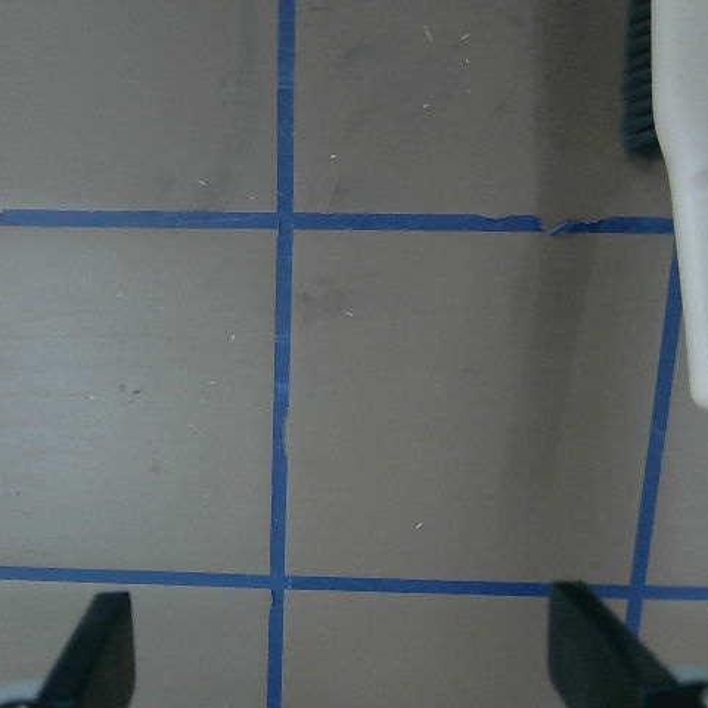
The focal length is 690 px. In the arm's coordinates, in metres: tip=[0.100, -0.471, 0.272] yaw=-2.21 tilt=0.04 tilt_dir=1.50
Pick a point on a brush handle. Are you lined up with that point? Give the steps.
Brush handle: at (692, 30)
Where the gripper would land: (321, 392)
Offset right in the picture ≈ 0.187 m
Offset up in the picture ≈ 0.190 m
Picture right, in the arm's axes = (cos(yaw), sin(yaw)) = (cos(-2.21), sin(-2.21)) = (-0.597, -0.803)
Picture up, in the arm's axes = (-sin(yaw), cos(yaw)) = (0.803, -0.597)
Move = offset right × picture right + offset up × picture up = 0.187 × (-0.597, -0.803) + 0.190 × (0.803, -0.597) = (0.041, -0.264) m
Goal = tip + move = (0.100, -0.471) + (0.041, -0.264) = (0.141, -0.735) m
Distance to move = √(0.041² + (-0.264)²) = 0.267 m
Lined up (within 0.02 m)? 0.267 ≥ 0.02, so no
